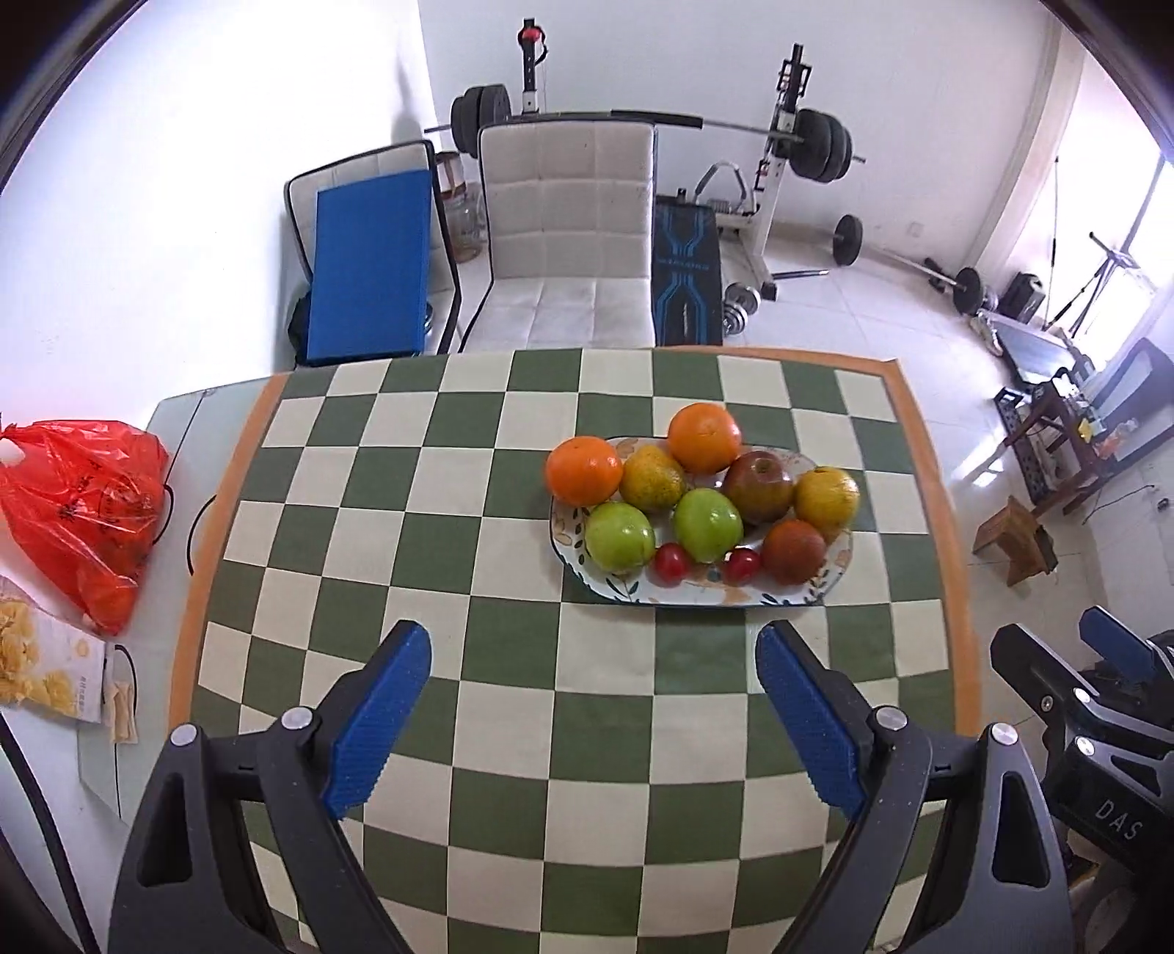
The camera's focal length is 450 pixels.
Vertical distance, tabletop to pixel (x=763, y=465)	6 centimetres.
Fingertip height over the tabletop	24 centimetres.
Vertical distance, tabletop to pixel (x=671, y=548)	3 centimetres.
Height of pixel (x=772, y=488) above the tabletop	6 centimetres.
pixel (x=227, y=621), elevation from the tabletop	0 centimetres.
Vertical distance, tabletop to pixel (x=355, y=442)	0 centimetres.
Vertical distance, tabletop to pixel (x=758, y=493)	6 centimetres.
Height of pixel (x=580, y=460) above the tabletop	7 centimetres.
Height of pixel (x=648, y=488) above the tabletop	5 centimetres.
